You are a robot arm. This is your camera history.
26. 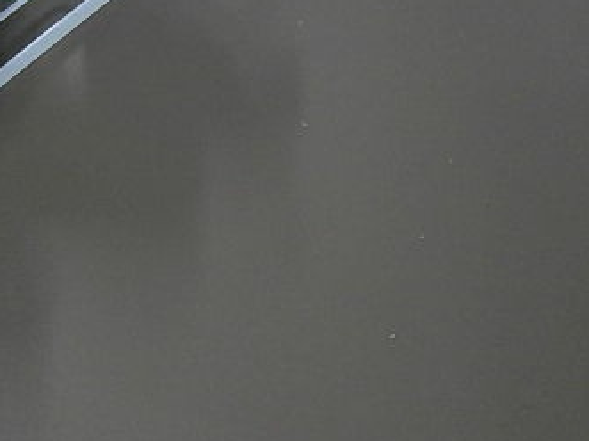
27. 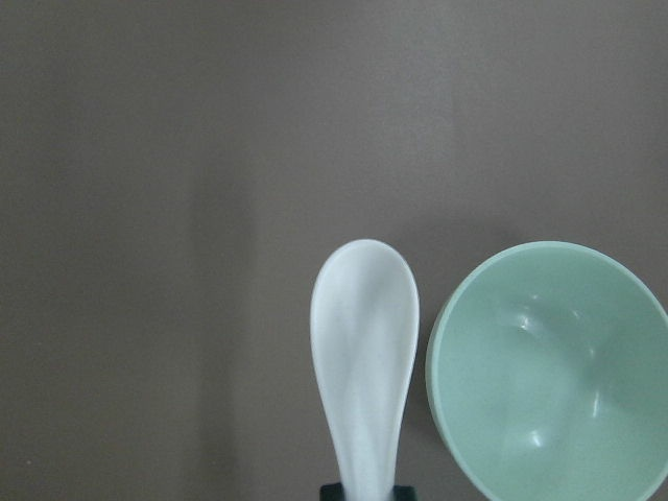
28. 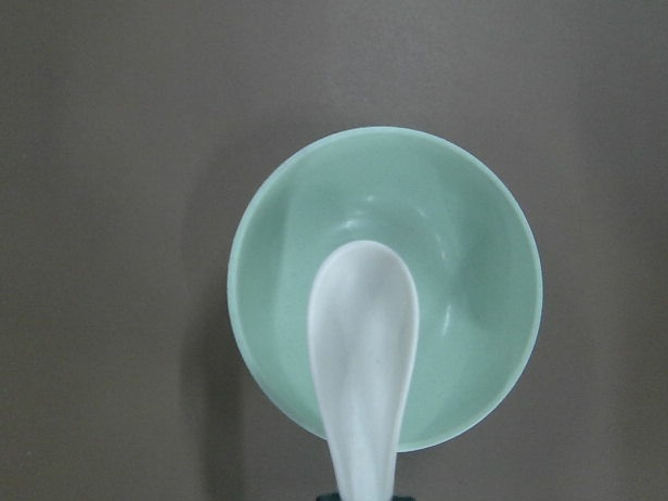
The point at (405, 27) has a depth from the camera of 28 centimetres.
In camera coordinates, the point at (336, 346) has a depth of 17 centimetres.
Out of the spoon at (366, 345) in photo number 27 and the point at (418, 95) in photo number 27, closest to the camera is the spoon at (366, 345) in photo number 27.
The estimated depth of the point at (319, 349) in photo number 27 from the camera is 17 centimetres.
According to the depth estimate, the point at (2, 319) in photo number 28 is 23 centimetres from the camera.
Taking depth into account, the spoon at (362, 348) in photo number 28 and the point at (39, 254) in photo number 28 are 16 centimetres apart.
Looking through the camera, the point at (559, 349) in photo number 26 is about 39 centimetres away.
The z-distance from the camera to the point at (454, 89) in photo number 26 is 40 centimetres.
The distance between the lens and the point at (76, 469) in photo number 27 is 24 centimetres.
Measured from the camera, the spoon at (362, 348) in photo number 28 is 17 centimetres away.
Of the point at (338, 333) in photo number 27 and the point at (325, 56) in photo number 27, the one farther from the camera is the point at (325, 56) in photo number 27.
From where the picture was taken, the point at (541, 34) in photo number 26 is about 40 centimetres away.
